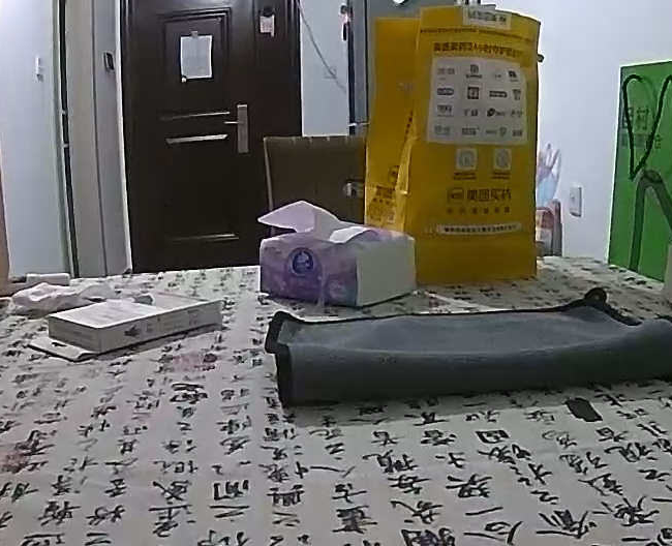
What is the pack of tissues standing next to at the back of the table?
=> The pack of tissues is next to the yellow bag.
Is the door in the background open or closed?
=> It looks closed.
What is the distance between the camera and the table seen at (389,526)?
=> About 32.7 cm
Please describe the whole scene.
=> A table covered with a cloth printed with Chinese characters holds a folded grey towel, a pack of tissues, a flat white box and a tall yellow bag. Behind it are a chair and a dark door with a paper stuck to it. A green panel stands against the wall on the right.
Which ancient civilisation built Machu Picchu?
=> Machu Picchu was built by the Inca.
